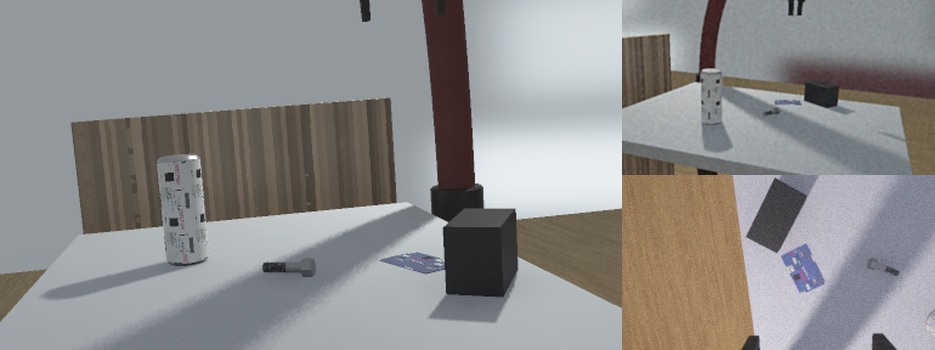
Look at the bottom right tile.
In the comparison of the card and the box, the gripper's nearest is the box.
Measured left/right from the fingertips, the bolt sits 13.9 cm to the right.
The axial distance from the jaws to the bolt is 25.6 cm.
